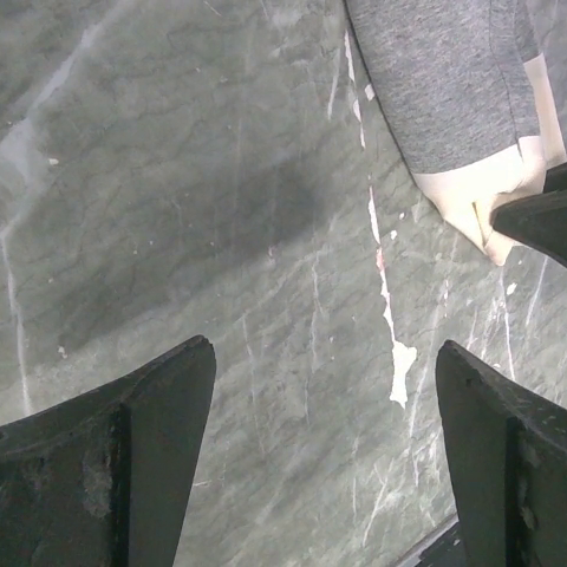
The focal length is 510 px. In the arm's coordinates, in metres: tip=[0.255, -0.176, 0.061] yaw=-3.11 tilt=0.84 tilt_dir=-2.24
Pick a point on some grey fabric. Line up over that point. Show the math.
Grey fabric: pixel (447, 50)
Spot straight below the gripper: (245, 300)
Error right in the picture: about 0.072 m
Error up in the picture: about 0.090 m
Picture right, in the arm's axes = (cos(yaw), sin(yaw)) = (cos(-3.11), sin(-3.11)) = (-1.000, -0.032)
Picture up, in the arm's axes = (-sin(yaw), cos(yaw)) = (0.032, -1.000)
Move = error right * picture right + error up * picture up = 0.072 * (-1.000, -0.032) + 0.090 * (0.032, -1.000) = (-0.069, -0.092) m
Goal = tip + move = (0.255, -0.176) + (-0.069, -0.092) = (0.186, -0.268) m
Length of the move = sqrt((-0.069)^2 + (-0.092)^2) = 0.115 m
Lined up before the move (within 0.02 m)? 0.115 >= 0.02, so no
